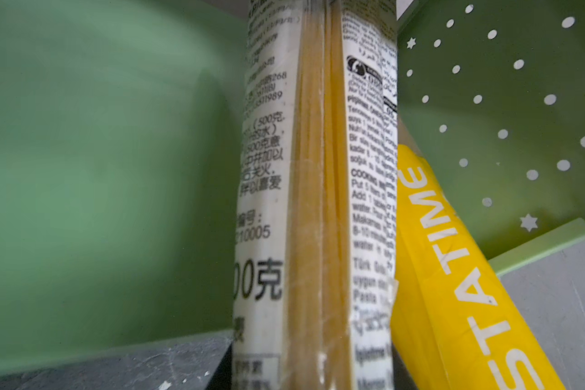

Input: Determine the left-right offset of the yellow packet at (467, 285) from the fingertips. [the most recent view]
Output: Right: 6.8 cm
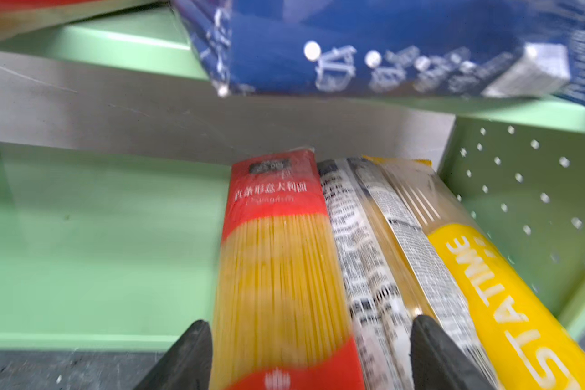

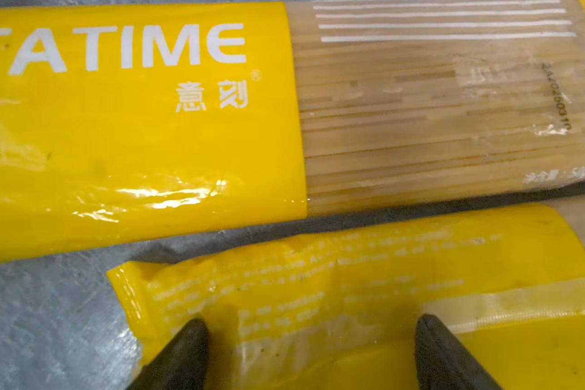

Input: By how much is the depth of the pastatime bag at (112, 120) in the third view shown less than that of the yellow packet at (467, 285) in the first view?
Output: 3.8 cm
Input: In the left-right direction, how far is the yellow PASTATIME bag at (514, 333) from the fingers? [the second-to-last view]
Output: Right: 11.2 cm
